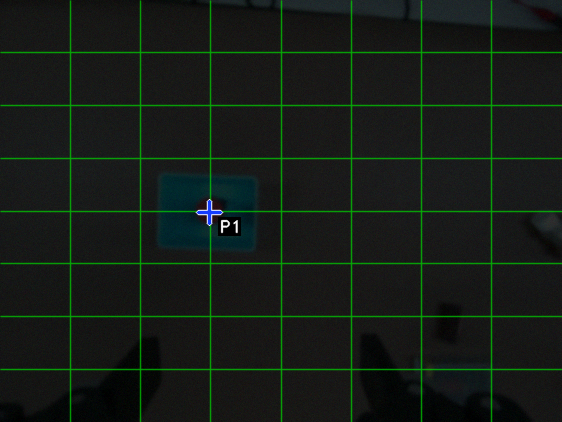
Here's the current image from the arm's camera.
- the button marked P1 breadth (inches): 1.5
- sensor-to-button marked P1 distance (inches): 18.9
